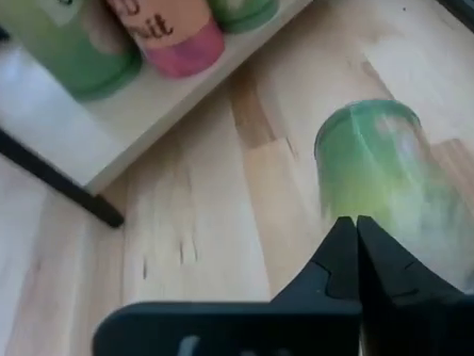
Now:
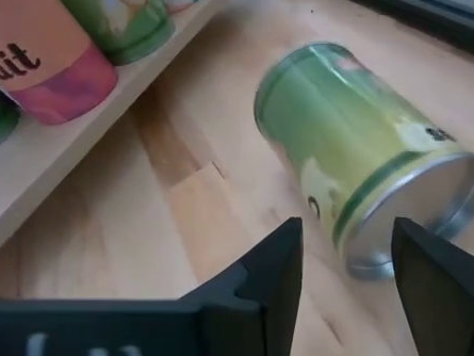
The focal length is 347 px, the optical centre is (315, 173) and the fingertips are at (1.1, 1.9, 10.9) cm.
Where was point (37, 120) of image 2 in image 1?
[157, 73]
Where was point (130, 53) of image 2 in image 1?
[239, 26]
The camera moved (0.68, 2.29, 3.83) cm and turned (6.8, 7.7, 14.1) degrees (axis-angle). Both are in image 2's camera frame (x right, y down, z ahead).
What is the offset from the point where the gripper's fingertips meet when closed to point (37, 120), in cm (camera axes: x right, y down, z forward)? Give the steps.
Match in image 1: (157, 73)
Lens distortion: small
Without the rotation = (157, 73) rotated by (-6.8, -7.7, -14.1) degrees = (85, 159)
Disparity in x = 85 - 37 = 48 px
Pixels from centre = 85 - 315 = -230 px
Depth = (focal length * move right - pixels from centre * move ahead) / disparity = (347 * 0.68 - (-230) * 3.83) / 48 = (235.96 - (-880.9)) / 48 = 1116.86 / 48 = 23.3 cm
Right of the camera ≈ -19.0 cm
Down from the camera ≈ -3.6 cm
Offset = (right, down, depth) - fingertips = (-19.0, -3.6, 23.3) - (1.1, 1.9, 10.9) = (-20.1, -5.5, 12.4) cm
Would the fingertips close on that exact spot? no
